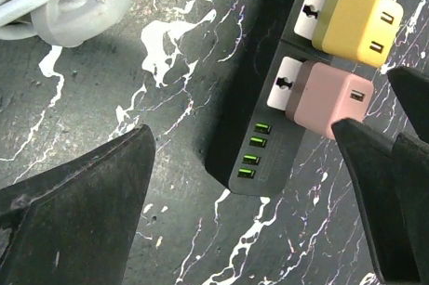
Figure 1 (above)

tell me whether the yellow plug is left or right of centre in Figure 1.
right
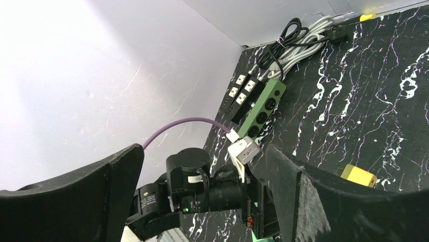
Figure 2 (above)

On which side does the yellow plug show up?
right
